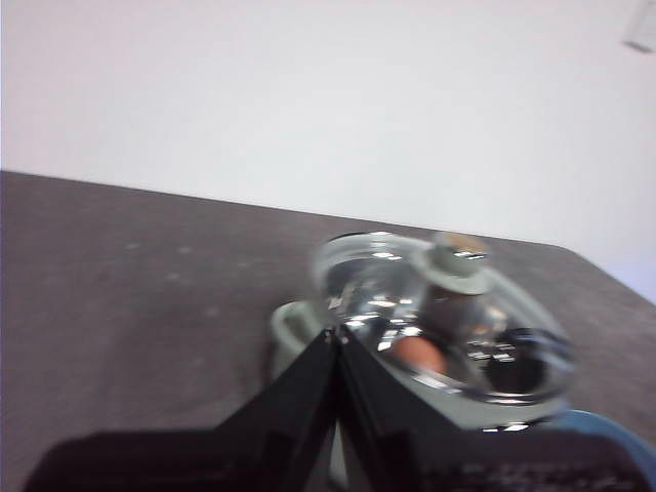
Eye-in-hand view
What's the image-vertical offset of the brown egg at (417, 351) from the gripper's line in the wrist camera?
Target offset 16.5 cm down.

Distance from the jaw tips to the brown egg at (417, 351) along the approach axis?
The brown egg at (417, 351): 24.8 cm.

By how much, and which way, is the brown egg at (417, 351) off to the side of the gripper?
For the brown egg at (417, 351): 7.4 cm to the right.

